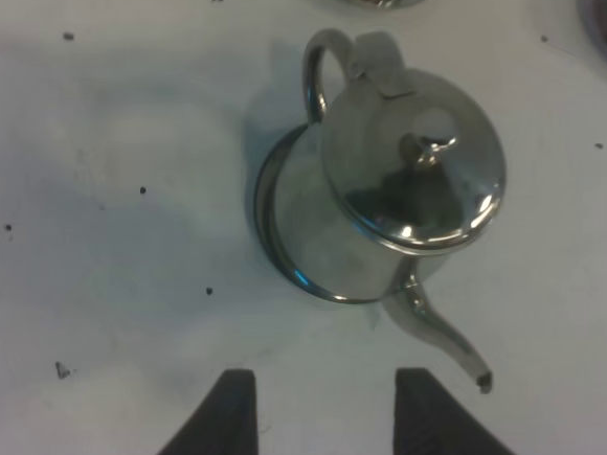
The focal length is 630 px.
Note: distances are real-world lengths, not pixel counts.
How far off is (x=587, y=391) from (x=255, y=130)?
0.223 m

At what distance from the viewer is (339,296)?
301mm

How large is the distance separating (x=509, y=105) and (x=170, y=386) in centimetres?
24.3

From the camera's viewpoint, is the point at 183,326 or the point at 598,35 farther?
the point at 598,35

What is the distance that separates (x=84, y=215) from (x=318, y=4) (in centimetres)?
17.0

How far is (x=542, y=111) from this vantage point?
374 millimetres

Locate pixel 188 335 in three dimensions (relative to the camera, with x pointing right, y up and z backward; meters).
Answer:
(-0.052, -0.049, -0.291)

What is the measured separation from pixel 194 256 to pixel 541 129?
215 mm

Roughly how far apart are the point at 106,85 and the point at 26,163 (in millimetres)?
53

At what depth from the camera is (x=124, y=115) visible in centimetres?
30.7

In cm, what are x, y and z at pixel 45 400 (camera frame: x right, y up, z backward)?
(-10.8, -7.2, -27.0)

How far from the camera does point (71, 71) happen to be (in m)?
0.305

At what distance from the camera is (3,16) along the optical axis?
0.995 ft

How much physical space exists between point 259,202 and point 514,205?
146mm

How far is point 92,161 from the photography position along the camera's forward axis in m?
0.298

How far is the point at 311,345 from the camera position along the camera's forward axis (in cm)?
30.4

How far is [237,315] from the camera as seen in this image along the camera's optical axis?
299 millimetres

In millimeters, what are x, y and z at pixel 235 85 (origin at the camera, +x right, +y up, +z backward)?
(-34, 73, -326)

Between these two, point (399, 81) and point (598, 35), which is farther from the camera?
point (598, 35)

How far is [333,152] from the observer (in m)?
0.228

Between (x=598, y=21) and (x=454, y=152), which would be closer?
(x=454, y=152)
